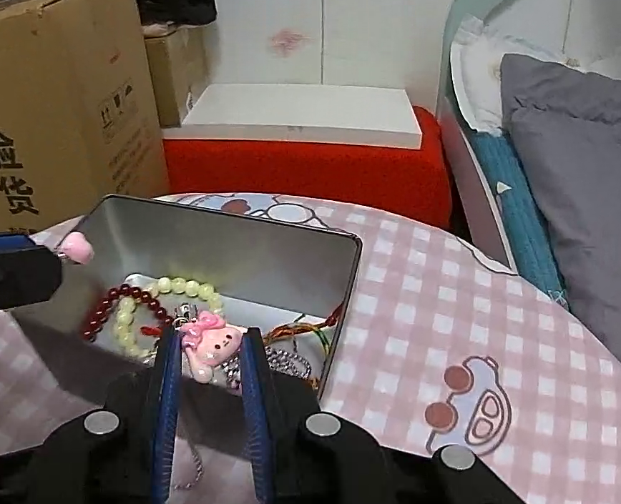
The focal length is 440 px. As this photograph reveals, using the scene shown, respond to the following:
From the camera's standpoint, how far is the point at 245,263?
0.770 feet

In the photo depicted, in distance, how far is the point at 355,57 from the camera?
1249mm

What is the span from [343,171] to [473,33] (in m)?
0.58

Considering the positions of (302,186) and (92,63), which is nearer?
(92,63)

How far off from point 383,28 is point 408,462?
1.31 metres

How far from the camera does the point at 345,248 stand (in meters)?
0.21

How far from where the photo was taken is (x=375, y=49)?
1225mm

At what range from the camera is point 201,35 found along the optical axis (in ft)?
3.91

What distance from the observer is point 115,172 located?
805 mm

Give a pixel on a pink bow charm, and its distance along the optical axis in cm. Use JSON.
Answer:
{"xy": [209, 344], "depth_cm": 12.7}

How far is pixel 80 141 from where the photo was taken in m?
0.69

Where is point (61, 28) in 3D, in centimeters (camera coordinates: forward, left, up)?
(56.2, 38.3, 36.4)

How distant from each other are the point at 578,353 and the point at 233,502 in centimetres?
21.7

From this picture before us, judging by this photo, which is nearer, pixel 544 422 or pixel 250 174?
pixel 544 422

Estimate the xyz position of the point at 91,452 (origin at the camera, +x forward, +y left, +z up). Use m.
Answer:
(0.065, 0.036, -0.036)

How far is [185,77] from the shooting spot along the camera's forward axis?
1.08 metres

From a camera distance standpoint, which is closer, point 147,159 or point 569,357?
point 569,357

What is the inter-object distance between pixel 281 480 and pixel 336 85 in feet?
4.44
